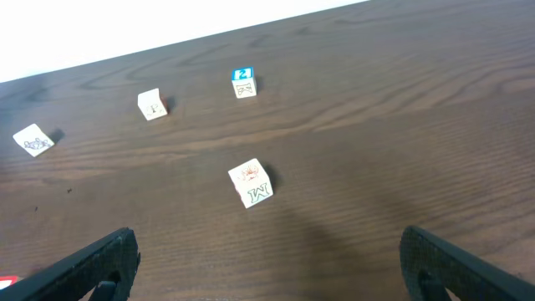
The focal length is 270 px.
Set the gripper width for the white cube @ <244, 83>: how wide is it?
It's about 3.2cm across.

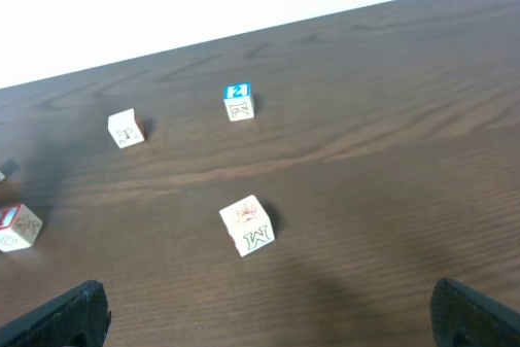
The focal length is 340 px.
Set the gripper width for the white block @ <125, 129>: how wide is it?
It's about 3.3cm across.

